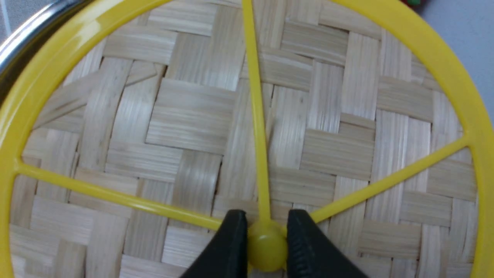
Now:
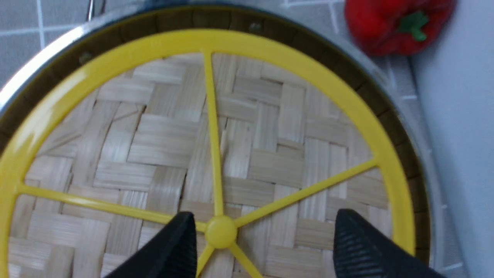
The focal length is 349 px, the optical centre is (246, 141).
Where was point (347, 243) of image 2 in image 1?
on the gripper
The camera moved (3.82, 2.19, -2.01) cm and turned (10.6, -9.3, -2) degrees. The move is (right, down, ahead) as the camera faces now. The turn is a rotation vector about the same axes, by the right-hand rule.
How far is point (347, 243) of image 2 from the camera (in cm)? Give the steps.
Same point in image 1: it moves with the camera, so can't triangulate
Depth ≈ 9.9 cm
